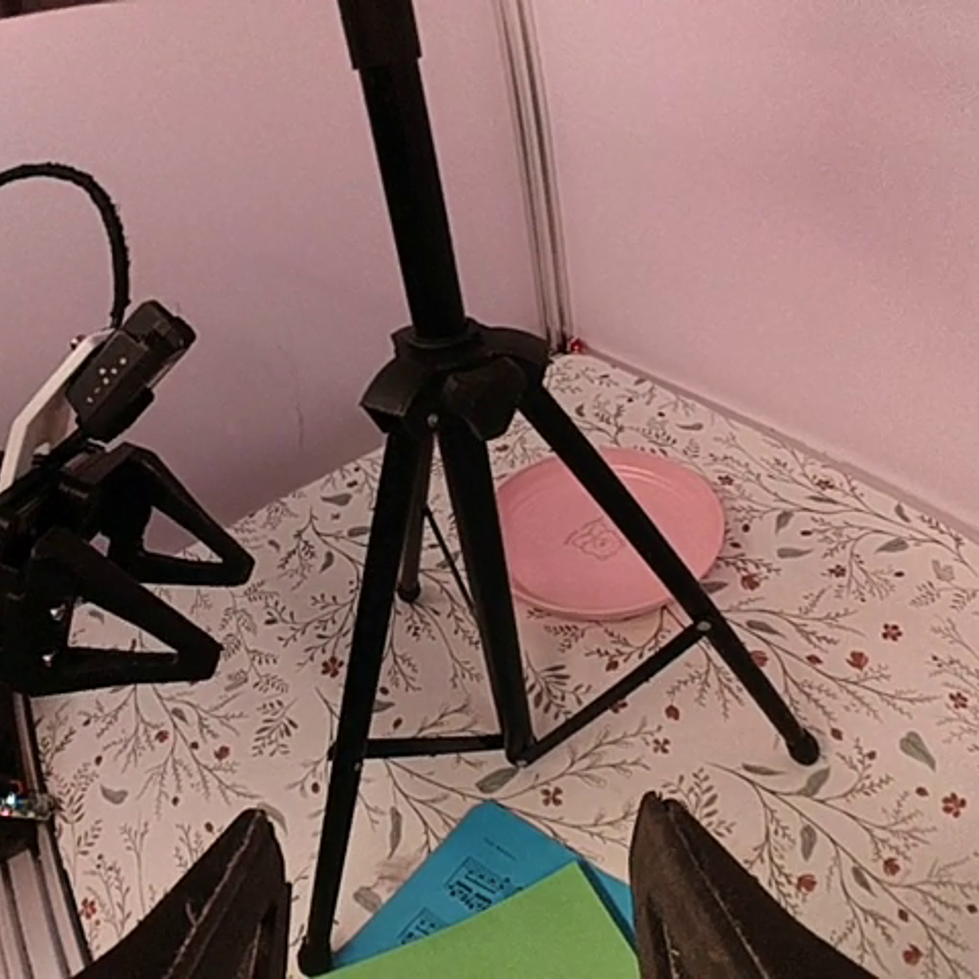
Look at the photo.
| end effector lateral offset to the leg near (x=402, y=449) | Left by 1.7 centimetres. |
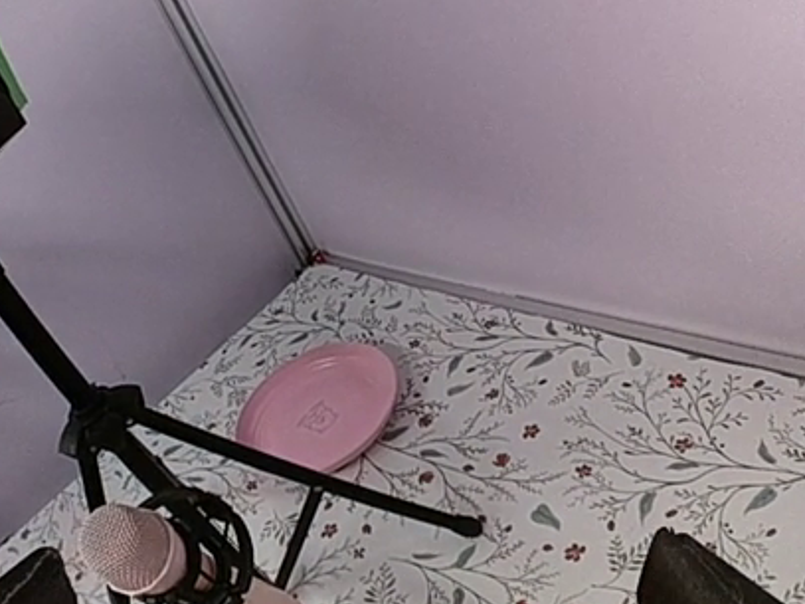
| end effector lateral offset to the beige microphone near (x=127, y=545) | Left by 11.4 centimetres. |
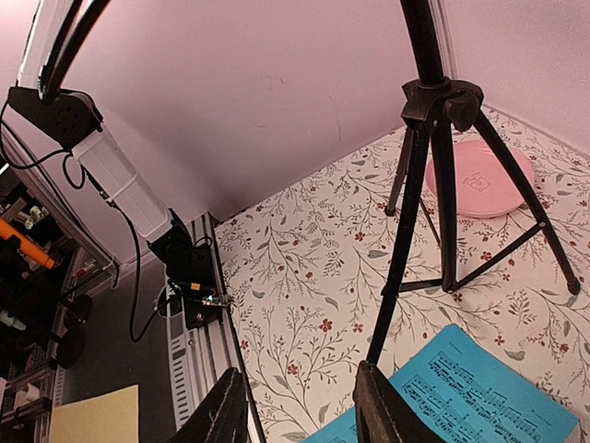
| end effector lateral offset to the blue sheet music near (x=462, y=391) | Right by 18.6 centimetres. |
